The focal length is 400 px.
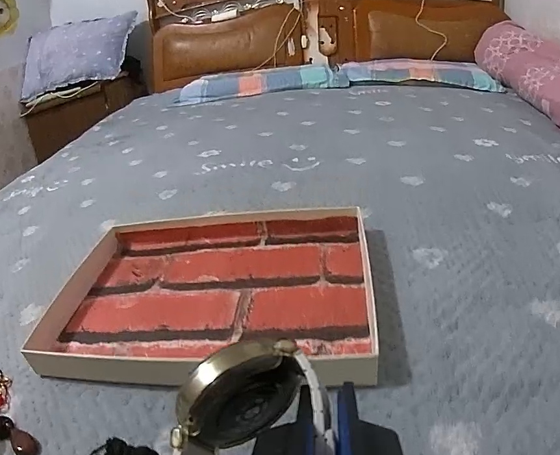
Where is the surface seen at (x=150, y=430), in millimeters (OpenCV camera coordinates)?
(-105, 152, 270)

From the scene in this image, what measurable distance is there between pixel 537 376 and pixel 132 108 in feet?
5.761

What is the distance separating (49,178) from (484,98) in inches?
52.91

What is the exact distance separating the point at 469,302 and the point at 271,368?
0.295m

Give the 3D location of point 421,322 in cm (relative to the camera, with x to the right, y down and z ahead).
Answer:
(12.5, 8.3, 33.0)

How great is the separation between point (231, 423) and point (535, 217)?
1.678 ft

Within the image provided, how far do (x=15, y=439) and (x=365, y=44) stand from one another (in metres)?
1.906

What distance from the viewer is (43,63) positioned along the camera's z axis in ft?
5.849

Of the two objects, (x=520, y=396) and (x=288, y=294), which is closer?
(x=520, y=396)

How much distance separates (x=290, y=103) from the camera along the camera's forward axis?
1.258 m

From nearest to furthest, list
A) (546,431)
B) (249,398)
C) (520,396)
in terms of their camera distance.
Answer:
(249,398)
(546,431)
(520,396)

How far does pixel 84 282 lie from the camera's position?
440 mm

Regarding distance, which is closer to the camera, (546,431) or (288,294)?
(546,431)

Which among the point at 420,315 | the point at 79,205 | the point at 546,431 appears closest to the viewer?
the point at 546,431

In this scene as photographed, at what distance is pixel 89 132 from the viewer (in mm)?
1408

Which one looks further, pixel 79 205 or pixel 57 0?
pixel 57 0

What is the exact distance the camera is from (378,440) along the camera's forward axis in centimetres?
8.0

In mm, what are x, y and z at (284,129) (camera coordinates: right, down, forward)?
(7, -243, 970)

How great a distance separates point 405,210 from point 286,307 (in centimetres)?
23.7

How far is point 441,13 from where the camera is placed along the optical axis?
1.602 metres

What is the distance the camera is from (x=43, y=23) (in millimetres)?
1929

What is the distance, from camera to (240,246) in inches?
19.15

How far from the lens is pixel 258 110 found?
122.2 cm
